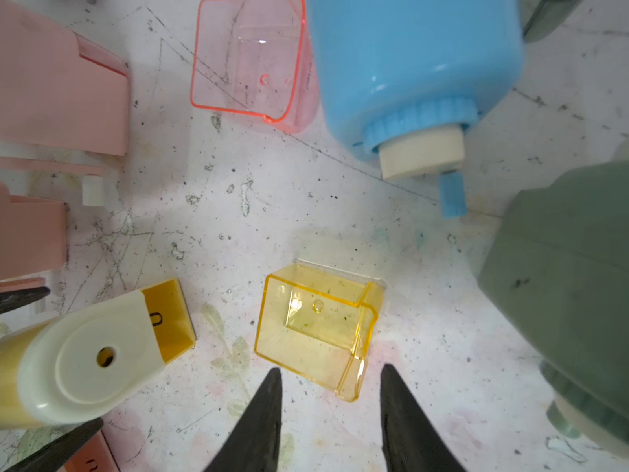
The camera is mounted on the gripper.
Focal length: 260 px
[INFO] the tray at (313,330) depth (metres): 0.167
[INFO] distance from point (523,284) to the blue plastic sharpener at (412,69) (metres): 0.076
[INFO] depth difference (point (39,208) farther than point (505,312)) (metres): 0.111
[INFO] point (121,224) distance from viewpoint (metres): 0.207
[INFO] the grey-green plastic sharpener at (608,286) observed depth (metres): 0.060
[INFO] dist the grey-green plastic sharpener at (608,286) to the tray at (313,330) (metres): 0.136
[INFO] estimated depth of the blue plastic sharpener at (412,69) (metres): 0.060
